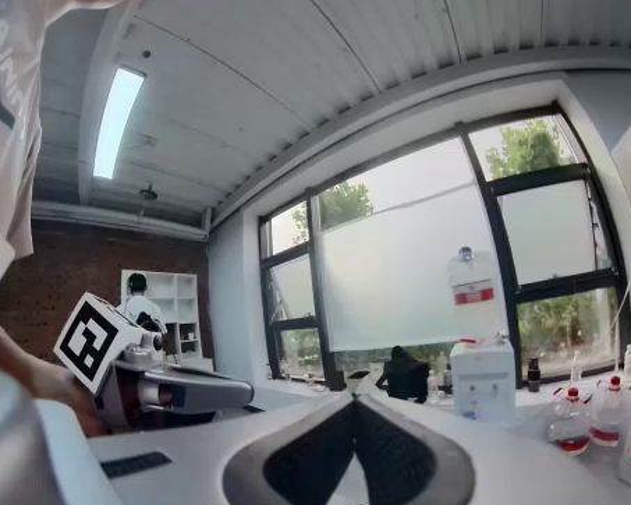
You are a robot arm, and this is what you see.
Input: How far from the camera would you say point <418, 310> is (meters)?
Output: 1.53 m.
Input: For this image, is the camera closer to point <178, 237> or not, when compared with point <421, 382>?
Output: No.
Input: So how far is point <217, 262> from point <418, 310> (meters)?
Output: 2.87 m.
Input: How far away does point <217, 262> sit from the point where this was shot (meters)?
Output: 3.19 m.
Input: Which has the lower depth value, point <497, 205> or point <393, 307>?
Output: Point <497, 205>.
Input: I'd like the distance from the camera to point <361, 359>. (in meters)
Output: 1.78 m.
